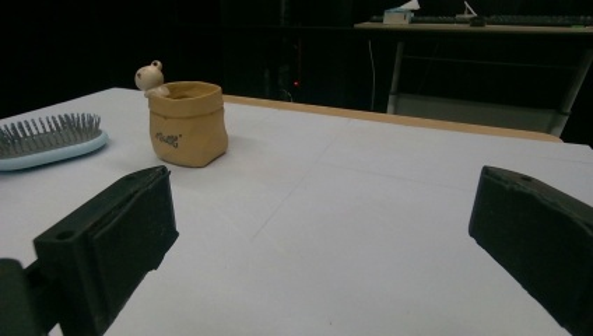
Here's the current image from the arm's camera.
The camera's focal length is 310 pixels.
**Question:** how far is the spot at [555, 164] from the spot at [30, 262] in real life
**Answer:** 48 cm

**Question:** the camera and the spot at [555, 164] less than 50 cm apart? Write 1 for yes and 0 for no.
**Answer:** 1

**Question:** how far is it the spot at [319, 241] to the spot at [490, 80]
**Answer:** 167 cm

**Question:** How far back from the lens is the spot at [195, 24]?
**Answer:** 136 cm

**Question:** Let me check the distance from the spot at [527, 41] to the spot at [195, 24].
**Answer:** 127 cm

